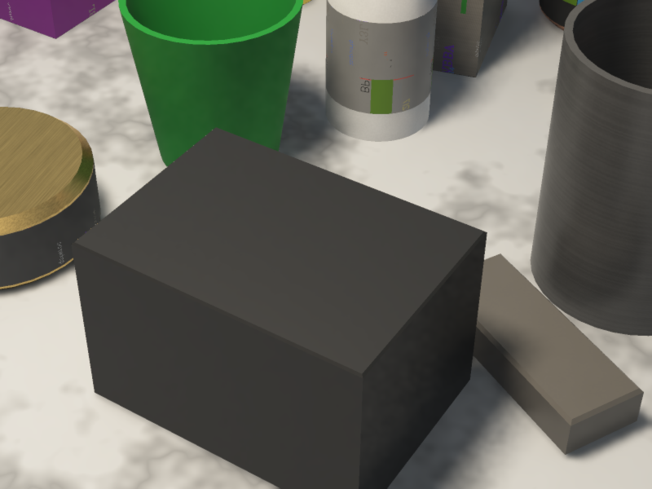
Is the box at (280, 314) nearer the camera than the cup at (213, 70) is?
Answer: Yes
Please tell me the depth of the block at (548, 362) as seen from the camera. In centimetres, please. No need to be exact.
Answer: 45 centimeters
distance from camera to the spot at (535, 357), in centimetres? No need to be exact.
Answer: 45 centimeters
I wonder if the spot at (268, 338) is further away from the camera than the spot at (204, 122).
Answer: No
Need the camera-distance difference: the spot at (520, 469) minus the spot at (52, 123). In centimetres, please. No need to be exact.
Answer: -9 centimeters
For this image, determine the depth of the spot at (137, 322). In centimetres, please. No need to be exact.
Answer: 42 centimeters
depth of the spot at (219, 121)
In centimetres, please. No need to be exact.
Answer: 53 centimeters
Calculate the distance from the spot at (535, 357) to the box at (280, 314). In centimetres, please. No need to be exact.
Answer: 11 centimeters
